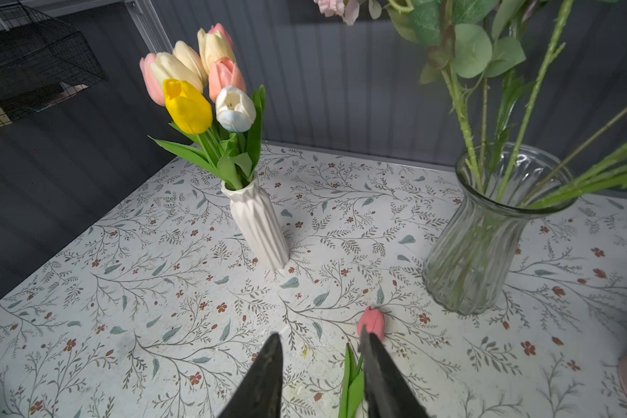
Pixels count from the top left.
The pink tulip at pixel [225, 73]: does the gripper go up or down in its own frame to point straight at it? up
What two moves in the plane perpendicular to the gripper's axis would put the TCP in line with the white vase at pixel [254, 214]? left by 10.5 centimetres, down by 7.2 centimetres
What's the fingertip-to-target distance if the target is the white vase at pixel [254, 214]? approximately 27.3 centimetres
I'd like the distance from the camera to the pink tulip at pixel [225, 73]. approximately 21.1 centimetres
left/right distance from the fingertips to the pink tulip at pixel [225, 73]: left by 9.0 centimetres
